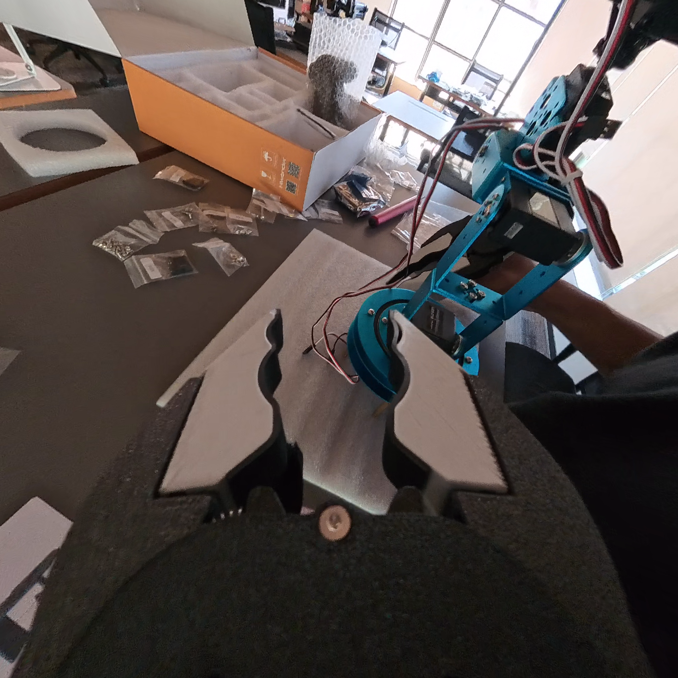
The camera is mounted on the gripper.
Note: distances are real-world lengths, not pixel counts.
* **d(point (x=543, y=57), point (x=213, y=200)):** 6.216 meters.
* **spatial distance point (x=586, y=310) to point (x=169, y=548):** 0.466 meters.
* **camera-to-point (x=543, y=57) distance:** 4.112 meters.
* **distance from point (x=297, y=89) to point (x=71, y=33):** 0.351 meters.
